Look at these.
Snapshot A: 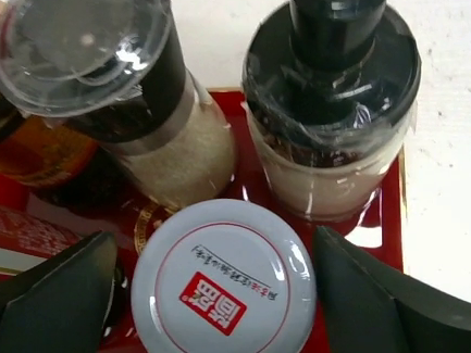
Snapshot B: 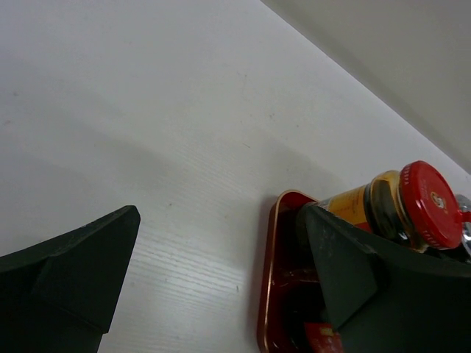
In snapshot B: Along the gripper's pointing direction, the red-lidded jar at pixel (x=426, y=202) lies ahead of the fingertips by 2.9 centimeters.
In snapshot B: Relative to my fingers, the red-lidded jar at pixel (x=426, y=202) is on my right.
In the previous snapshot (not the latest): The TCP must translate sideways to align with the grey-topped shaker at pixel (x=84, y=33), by 3.9 centimeters to the left.
